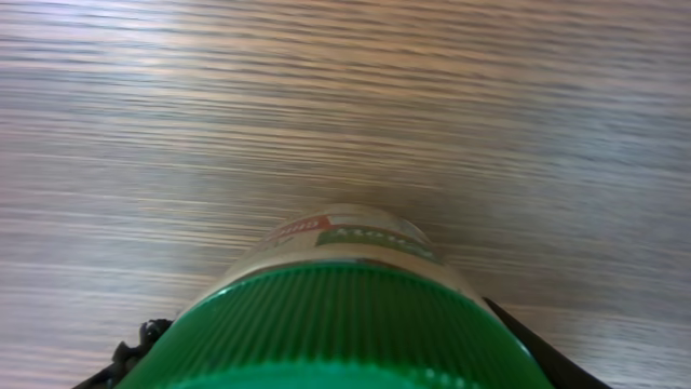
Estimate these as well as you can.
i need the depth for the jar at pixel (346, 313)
~0.053 m

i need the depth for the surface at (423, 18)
~0.121 m

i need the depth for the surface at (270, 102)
~0.130 m

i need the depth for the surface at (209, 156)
~0.137 m

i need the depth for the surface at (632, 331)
~0.156 m

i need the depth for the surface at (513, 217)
~0.141 m

